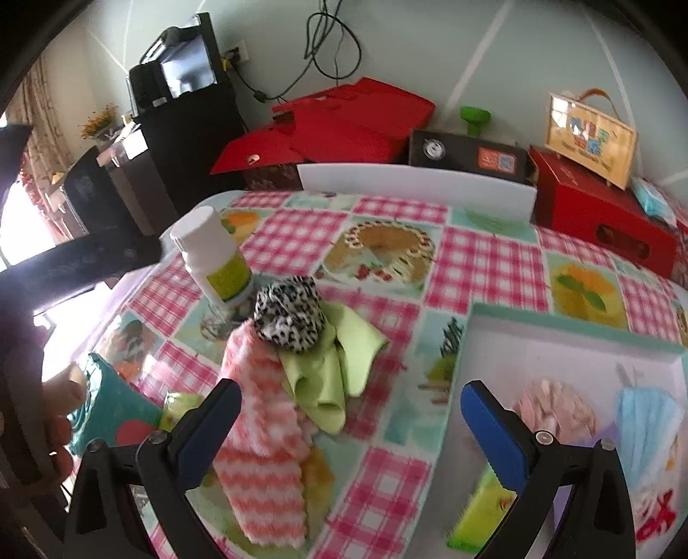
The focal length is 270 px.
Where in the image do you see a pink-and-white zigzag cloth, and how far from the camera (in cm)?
(262,430), 14.0 cm

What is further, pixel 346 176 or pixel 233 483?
pixel 346 176

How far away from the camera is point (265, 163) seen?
0.484 metres

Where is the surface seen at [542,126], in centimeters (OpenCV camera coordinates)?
(45.1, -41.1, 38.2)

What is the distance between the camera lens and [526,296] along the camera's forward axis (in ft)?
0.696

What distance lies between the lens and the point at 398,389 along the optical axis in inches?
7.14

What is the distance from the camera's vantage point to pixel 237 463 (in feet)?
0.473

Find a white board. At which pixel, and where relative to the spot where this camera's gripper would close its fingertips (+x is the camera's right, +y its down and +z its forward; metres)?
(413, 185), offset (0.098, -0.216, 0.239)

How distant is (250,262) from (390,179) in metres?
0.246

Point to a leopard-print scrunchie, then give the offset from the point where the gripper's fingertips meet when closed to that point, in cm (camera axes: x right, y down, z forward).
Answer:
(288, 319), offset (-4.3, -2.5, 5.4)

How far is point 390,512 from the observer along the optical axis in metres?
0.125

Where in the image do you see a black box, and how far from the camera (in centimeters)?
(465, 154), 31.0 centimeters

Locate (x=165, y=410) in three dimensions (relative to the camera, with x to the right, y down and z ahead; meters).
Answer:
(-0.153, 0.090, 0.169)

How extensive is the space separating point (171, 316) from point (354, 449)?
26.2 cm

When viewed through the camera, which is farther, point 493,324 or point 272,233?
point 272,233

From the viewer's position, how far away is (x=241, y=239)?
0.348 meters

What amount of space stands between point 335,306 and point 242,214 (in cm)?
29.1

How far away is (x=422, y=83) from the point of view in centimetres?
45.1

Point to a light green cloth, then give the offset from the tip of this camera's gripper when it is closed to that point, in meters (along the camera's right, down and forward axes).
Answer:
(331, 378), offset (-0.012, 0.012, 0.036)

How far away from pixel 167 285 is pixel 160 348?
108 mm

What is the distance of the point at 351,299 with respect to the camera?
24.5 centimetres

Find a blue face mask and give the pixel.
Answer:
[649, 421]

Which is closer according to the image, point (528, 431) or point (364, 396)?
point (528, 431)
